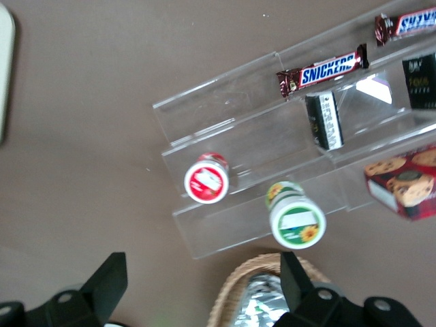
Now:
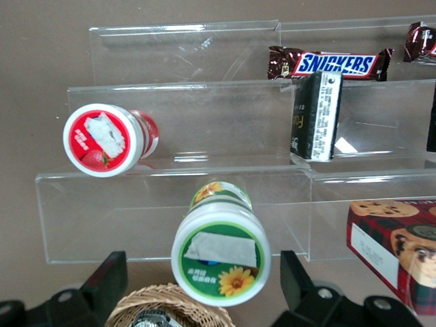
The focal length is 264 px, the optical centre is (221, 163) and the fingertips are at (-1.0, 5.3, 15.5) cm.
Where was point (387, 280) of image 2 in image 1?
[392, 208]
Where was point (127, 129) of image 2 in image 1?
[218, 172]
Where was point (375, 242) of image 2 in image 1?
[381, 189]
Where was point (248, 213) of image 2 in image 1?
[303, 198]
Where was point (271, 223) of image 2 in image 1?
[318, 195]
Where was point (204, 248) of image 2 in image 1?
[288, 222]
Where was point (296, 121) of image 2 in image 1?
[312, 127]
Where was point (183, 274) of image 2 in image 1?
[282, 237]
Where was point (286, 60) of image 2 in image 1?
[291, 78]
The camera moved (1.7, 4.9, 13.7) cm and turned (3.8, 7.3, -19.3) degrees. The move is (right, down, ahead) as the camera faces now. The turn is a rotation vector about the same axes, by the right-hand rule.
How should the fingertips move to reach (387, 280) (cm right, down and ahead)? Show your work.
Match in image 1: (392, 208)
Lens distortion: small
With the camera's turn undone = (392, 208) rotated by (-3.8, -7.3, 19.3) degrees = (326, 269)
Parallax in x = 326 - 387 = -61 px
Pixels from centre = 326 - 221 = 105 px
Depth = (focal length * move right - pixels from centre * move ahead) / parallax = (264 * 1.7 - 105 * 13.7) / (-61) = (448.8 - 1438.5) / (-61) = -989.7 / (-61) = 16.2 cm
Right of the camera: about 10.4 cm
Down from the camera: about 7.3 cm
From the fingertips = (right, down, depth) - fingertips = (10.4, 7.3, 16.2) - (-1.0, 5.3, 15.5) = (11.4, 2.0, 0.7) cm
Between the fingers? no
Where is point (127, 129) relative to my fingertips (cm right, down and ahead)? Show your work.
Match in image 1: (218, 172)
Lens distortion: small
With the camera's turn undone = (218, 172) rotated by (-3.8, -7.3, 19.3) degrees = (179, 182)
Parallax in y = 182 - 129 = 53 px
Pixels from centre = 182 - 163 = 19 px
Depth = (focal length * move down - pixels from centre * move ahead) / parallax = (264 * 4.9 - 19 * 13.7) / 53 = (1293.6 - 260.3) / 53 = 1033.3 / 53 = 19.5 cm
Right of the camera = (x - centre x) * depth / focal length = (127 - 221) * 19.5 / 264 = -6.9 cm
Down from the camera = (y - centre y) * depth / focal length = (129 - 163) * 19.5 / 264 = -2.5 cm
From the fingertips = (right, down, depth) - fingertips = (-6.9, -2.5, 19.5) - (-1.0, 5.3, 15.5) = (-5.9, -7.8, 4.0) cm
Between the fingers? no
